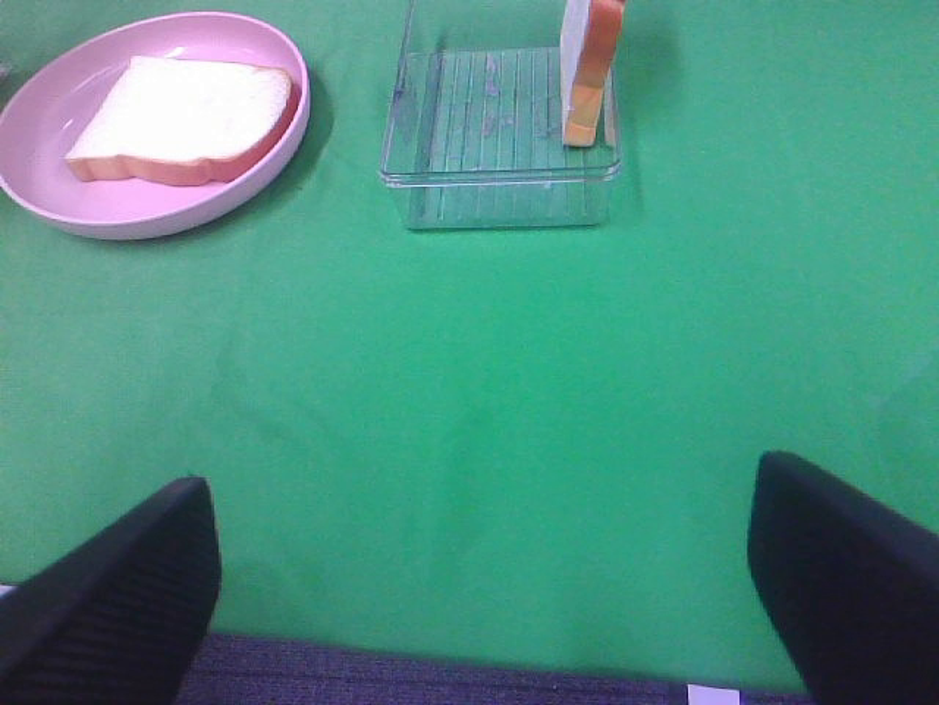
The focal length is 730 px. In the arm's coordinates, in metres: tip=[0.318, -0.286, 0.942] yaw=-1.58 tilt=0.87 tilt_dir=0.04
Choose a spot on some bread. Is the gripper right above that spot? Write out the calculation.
Bread: pixel (178, 124)
Going straight down, the gripper lands at: (481, 647)
Error right in the picture ≈ -0.187 m
Error up in the picture ≈ 0.303 m
Picture right, in the arm's axes = (cos(yaw), sin(yaw)) = (cos(-1.58), sin(-1.58)) = (-0.009, -1.000)
Picture up, in the arm's axes = (-sin(yaw), cos(yaw)) = (1.000, -0.009)
Move = error right × picture right + error up × picture up = -0.187 × (-0.009, -1.000) + 0.303 × (1.000, -0.009) = (0.305, 0.184) m
Target = tip + move = (0.318, -0.286) + (0.305, 0.184) = (0.623, -0.102) m
Length of the move = √(0.305² + 0.184²) = 0.356 m
Lined up (within 0.02 m)? 0.356 ≥ 0.02, so no
